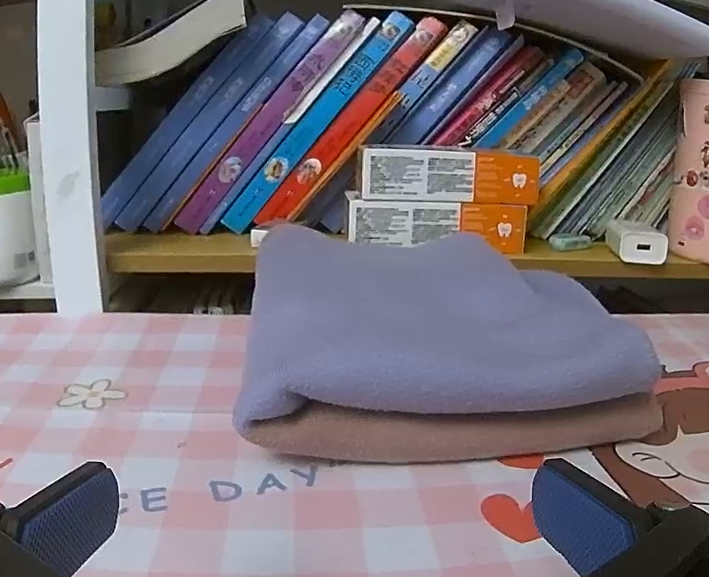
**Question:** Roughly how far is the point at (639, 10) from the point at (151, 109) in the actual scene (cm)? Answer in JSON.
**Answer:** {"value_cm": 41.6}

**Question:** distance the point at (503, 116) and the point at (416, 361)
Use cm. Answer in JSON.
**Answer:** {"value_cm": 34.2}

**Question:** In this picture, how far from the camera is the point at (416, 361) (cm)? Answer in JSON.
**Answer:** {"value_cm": 26.6}

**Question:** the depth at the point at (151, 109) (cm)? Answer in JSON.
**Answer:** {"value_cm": 53.1}

